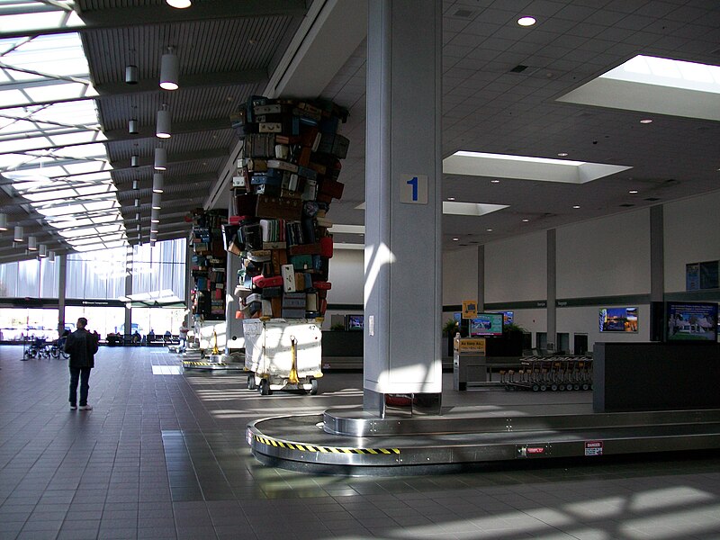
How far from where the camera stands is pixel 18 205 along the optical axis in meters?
27.7

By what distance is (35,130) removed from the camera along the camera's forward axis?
58.0ft

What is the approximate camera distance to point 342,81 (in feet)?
45.7

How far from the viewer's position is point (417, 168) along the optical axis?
330 inches

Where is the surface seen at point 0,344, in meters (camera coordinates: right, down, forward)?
(-22.27, 4.60, 44.06)

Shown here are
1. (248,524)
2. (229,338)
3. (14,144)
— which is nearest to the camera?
(248,524)

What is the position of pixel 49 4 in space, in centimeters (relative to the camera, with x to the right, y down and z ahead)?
(-454, -389, 1041)

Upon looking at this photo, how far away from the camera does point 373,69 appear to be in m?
8.67

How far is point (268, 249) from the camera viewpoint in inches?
577

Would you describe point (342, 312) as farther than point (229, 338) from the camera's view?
Yes

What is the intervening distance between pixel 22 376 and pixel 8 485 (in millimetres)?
14547

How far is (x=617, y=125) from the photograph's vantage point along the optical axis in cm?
1573

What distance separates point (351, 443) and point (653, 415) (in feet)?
13.9

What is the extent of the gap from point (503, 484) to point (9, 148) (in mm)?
16482

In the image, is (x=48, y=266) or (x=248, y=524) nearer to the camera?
(x=248, y=524)

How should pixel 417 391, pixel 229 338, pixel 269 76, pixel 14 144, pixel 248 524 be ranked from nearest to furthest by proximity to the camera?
1. pixel 248 524
2. pixel 417 391
3. pixel 269 76
4. pixel 14 144
5. pixel 229 338

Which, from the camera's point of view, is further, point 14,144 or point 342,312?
point 342,312

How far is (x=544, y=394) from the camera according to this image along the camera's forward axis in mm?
17328

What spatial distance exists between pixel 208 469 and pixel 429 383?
2.67 metres

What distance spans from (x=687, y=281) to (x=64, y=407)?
1865 cm

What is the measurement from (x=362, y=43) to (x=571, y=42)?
339 cm

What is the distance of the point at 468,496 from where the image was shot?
646 centimetres

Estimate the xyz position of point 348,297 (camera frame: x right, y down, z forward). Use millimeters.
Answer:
(-708, 1728, 44781)
